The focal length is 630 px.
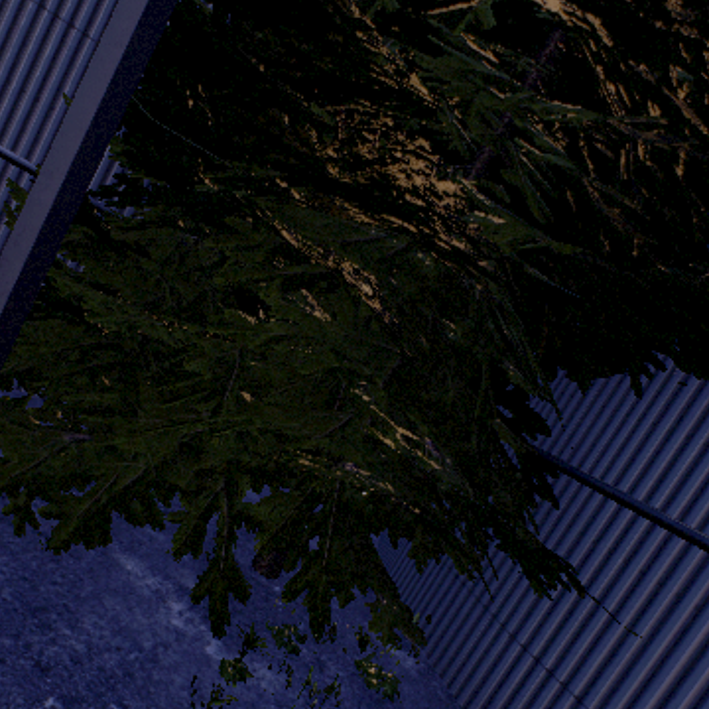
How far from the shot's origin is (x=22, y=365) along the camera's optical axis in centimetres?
658

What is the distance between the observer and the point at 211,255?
25.2 ft

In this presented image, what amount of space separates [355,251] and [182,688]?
363cm

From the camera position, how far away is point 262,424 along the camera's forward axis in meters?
4.79

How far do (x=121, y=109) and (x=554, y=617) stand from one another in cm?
592

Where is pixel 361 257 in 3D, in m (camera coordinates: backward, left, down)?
(-5.27, -0.02, -0.75)

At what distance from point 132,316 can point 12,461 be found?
1.60 metres

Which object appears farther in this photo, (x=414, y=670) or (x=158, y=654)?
(x=414, y=670)

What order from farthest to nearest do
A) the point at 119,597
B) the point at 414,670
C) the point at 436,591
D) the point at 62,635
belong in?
1. the point at 436,591
2. the point at 414,670
3. the point at 119,597
4. the point at 62,635

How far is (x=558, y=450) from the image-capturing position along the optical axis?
7.55m

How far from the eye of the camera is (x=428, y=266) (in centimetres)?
578

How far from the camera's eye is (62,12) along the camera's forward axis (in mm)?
7870

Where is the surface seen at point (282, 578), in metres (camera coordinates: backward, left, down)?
(-7.28, 0.89, 2.72)

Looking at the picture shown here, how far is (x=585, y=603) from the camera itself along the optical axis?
6217 mm

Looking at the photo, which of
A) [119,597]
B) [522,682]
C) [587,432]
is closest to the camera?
[119,597]

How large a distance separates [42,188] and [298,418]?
8.83 feet

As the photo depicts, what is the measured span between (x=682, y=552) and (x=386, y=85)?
193 inches

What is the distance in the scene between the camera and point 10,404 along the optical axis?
528 centimetres

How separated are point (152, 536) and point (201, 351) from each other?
2310 mm

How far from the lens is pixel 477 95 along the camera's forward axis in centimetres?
529

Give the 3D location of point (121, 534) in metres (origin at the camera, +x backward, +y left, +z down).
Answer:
(-5.97, 2.38, 1.84)

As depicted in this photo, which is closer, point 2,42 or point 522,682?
point 522,682

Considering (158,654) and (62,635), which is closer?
(62,635)
